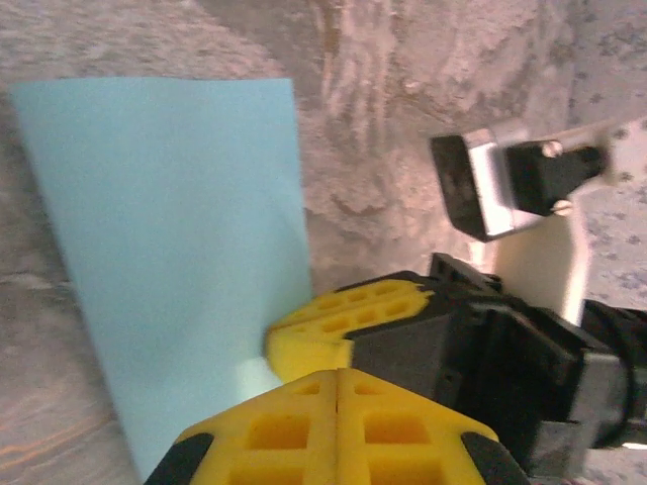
Operator: Which one's nearer, the surface at (413,174) or the surface at (144,427)? Format: JSON
Robot: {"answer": "surface at (144,427)"}
Operator: Find out if the surface at (234,400) is farther than 4 inches from the camera
Format: JSON
Robot: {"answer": true}
Operator: Give an estimate of the distance between the surface at (413,174) and the surface at (515,80). Use inches. Format: JSON
Robot: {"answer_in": 6.1}
Operator: From this vantage point, how far off is the surface at (563,117), in inches? Format: JSON
Robot: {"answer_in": 16.9}
Operator: For this image, determine the depth of the surface at (498,109). Use inches. Format: JSON
Robot: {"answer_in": 11.4}
